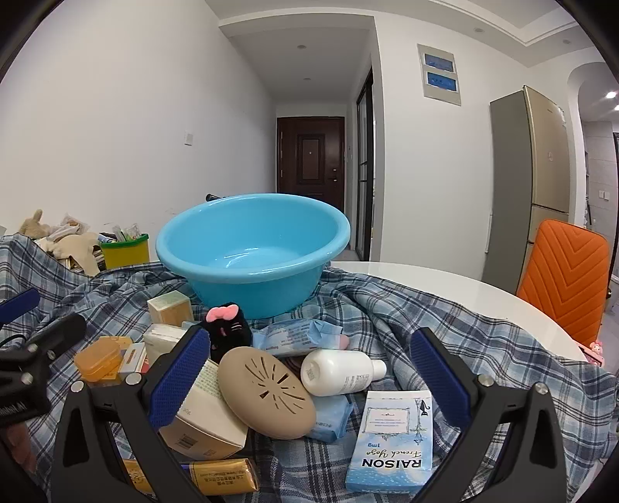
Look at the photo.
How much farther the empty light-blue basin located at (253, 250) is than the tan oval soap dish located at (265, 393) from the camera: 360mm.
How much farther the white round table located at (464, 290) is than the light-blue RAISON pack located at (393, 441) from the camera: 299mm.
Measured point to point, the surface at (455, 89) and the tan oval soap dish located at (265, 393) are 2043mm apart.
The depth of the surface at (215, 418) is 111mm.
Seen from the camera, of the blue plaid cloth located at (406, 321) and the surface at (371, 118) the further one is the surface at (371, 118).
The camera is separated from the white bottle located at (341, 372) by 165mm.
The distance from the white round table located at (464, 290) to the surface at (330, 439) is 423mm.
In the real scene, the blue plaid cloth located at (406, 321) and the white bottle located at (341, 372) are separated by 148mm, point to point.
